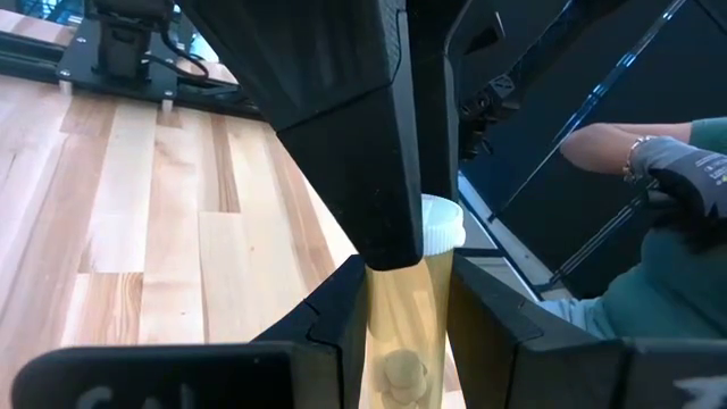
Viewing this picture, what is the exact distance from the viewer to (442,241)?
8.2cm

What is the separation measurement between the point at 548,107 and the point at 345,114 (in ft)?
8.19

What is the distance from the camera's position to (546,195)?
218.1 centimetres

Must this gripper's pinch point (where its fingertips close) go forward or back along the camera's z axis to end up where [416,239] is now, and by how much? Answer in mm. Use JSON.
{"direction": "back", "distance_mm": 36}

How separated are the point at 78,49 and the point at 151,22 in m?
0.11

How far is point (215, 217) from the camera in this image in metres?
0.38

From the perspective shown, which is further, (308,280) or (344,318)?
(308,280)

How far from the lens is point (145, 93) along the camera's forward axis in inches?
18.50

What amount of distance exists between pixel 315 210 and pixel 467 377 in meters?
0.39

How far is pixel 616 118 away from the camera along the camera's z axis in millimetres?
1887

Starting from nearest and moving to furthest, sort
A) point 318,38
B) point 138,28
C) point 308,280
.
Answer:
point 318,38, point 308,280, point 138,28

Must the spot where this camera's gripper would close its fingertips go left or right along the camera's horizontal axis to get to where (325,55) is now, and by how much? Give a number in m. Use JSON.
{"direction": "left", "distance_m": 0.017}

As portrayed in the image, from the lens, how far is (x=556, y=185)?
213.9cm

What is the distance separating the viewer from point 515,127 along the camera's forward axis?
2.40m

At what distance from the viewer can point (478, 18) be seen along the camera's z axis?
113 millimetres

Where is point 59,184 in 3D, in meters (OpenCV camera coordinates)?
(-0.283, -0.022, 0.336)

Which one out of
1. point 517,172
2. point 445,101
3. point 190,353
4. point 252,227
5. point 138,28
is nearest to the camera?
point 190,353

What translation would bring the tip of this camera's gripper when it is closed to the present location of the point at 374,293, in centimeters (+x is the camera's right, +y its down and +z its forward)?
(-0.8, 0.2, -2.1)

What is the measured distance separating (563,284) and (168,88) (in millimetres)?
2164

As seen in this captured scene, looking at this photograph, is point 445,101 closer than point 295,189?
Yes

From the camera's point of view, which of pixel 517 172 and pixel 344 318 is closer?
pixel 344 318

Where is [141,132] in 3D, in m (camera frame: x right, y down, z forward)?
(-0.269, -0.091, 0.436)

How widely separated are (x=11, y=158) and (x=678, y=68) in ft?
7.46

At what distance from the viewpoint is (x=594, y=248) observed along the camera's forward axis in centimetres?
193.4

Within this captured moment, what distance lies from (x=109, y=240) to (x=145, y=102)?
0.830 ft

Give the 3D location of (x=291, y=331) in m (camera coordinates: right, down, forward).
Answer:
(-0.013, 0.021, 0.062)

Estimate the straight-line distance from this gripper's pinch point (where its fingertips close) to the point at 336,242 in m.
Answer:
0.32
